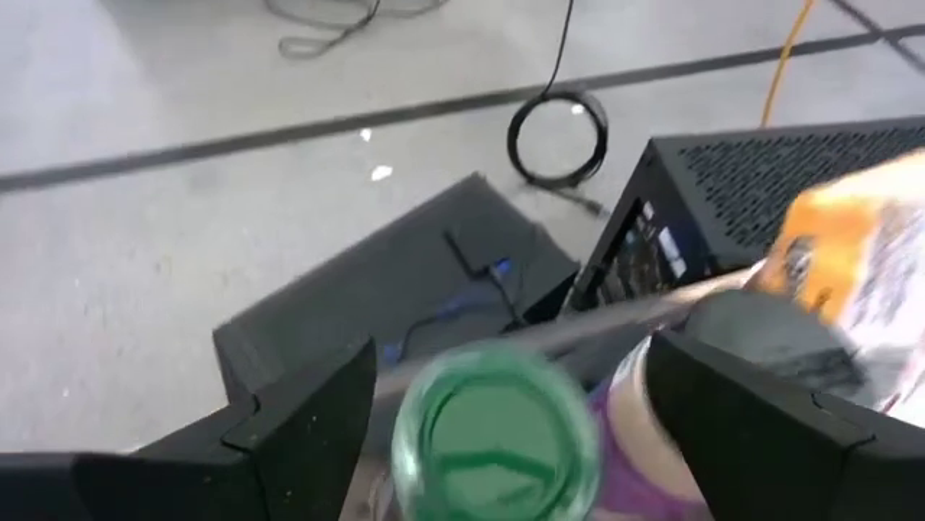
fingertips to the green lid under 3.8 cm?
yes
